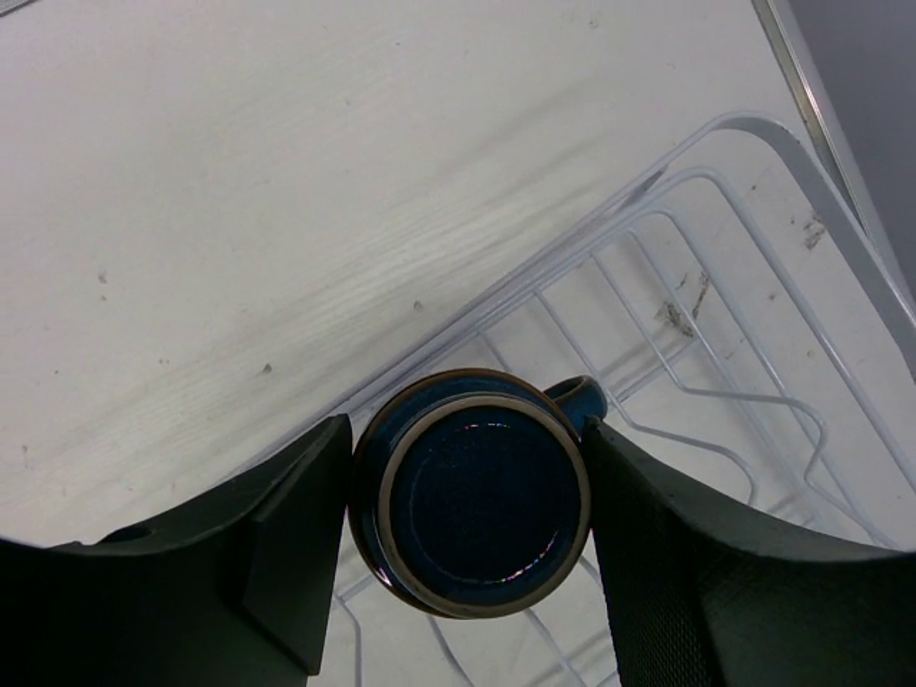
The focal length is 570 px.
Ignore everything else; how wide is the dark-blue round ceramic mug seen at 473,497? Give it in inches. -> Something like 2.2in.
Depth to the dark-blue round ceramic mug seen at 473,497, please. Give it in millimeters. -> 129mm from the camera.
